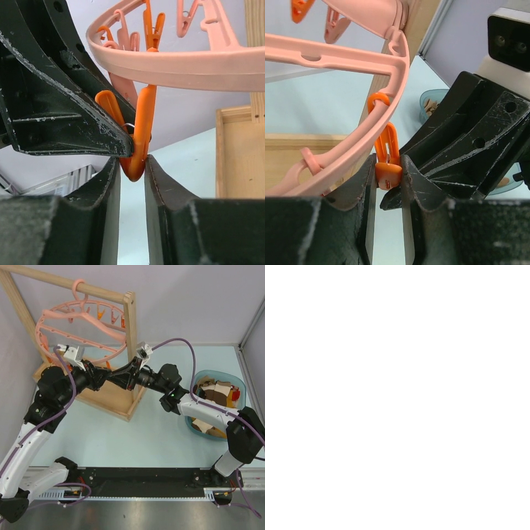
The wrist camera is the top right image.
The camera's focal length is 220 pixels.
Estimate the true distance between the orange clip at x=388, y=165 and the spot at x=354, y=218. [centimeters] About 7.3 cm.
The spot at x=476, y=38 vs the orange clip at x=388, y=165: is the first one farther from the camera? yes
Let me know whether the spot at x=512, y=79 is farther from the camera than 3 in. yes
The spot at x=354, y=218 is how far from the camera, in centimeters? The spot at x=354, y=218 sits about 6.2 cm away.
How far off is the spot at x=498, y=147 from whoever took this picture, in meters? Looks like 0.170 m.
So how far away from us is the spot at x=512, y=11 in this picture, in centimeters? The depth is 16.0 cm.
